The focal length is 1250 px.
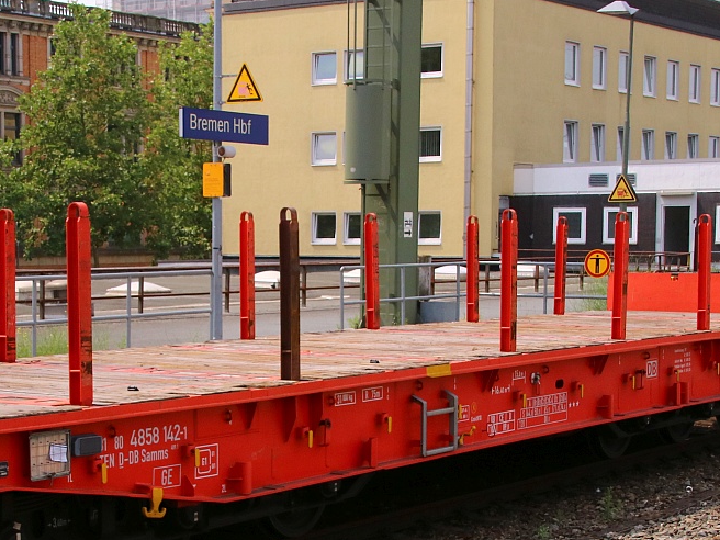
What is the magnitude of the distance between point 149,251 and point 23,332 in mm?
40015

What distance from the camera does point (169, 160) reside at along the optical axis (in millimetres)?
54912

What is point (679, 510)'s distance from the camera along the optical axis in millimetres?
10516

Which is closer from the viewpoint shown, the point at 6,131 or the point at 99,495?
the point at 99,495

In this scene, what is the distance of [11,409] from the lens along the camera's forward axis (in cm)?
600

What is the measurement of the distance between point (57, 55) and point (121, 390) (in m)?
45.0

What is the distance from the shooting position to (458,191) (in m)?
46.2

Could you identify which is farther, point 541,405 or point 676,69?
point 676,69

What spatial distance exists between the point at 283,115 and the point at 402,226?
1306 inches

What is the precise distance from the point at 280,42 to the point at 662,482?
39649 mm

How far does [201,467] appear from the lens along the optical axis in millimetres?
6897

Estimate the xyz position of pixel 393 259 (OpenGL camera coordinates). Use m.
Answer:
(0.44, 0.14, -17.02)

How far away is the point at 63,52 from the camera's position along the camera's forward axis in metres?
49.7

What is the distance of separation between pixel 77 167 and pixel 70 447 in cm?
4453

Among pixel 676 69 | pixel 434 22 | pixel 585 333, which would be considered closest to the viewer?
pixel 585 333

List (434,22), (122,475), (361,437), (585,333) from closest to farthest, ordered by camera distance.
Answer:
(122,475)
(361,437)
(585,333)
(434,22)

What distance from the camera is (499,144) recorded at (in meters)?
45.8

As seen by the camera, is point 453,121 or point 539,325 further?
point 453,121

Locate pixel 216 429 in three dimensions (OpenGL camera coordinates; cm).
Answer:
(-81, -90, -701)

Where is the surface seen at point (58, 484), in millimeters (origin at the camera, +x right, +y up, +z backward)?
(-1469, -1048, -5984)

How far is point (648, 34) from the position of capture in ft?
172

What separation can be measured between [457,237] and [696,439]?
32979 millimetres

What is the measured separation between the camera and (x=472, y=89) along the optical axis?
45.4 metres
